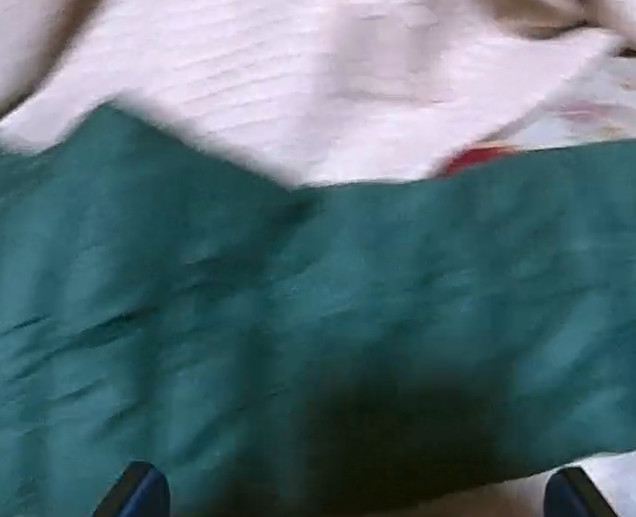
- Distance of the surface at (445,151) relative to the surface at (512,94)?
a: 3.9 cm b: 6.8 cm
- b
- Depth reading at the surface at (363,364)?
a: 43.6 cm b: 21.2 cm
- b
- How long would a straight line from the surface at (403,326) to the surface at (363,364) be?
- 2.4 cm
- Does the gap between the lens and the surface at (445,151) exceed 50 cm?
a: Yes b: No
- b
